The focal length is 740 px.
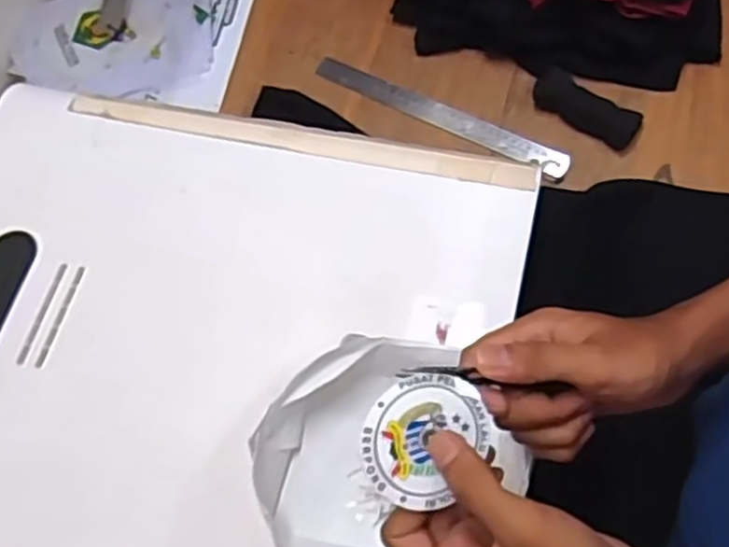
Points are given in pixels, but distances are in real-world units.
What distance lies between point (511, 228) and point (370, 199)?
0.411 ft

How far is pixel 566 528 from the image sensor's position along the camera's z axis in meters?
0.371

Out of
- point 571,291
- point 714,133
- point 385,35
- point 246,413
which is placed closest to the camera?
point 246,413

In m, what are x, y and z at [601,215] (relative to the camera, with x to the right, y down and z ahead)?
(0.236, -0.057, 0.705)

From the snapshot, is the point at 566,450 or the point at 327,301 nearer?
the point at 566,450

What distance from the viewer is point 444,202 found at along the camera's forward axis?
64.1 cm

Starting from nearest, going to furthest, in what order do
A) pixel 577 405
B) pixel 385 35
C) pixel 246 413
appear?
1. pixel 577 405
2. pixel 246 413
3. pixel 385 35

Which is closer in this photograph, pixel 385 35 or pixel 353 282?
pixel 353 282

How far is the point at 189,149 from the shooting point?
70.4cm

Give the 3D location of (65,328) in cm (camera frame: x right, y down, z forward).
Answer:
(-22.5, 3.6, 68.4)

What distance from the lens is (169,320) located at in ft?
2.190

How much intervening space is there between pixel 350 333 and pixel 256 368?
76 mm

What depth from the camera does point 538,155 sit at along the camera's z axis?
809 mm

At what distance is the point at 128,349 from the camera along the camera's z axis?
0.667 m

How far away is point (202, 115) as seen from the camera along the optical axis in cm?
71.8

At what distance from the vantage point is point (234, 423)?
0.630 meters

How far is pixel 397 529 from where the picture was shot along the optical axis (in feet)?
1.354

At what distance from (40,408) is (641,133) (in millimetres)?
612

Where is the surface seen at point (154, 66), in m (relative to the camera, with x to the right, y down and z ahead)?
(-0.241, -0.254, 0.951)

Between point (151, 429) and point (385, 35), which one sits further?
point (385, 35)

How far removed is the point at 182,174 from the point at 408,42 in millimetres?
335

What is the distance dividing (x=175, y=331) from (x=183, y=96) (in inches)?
14.87

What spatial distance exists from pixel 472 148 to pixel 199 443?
40.8cm
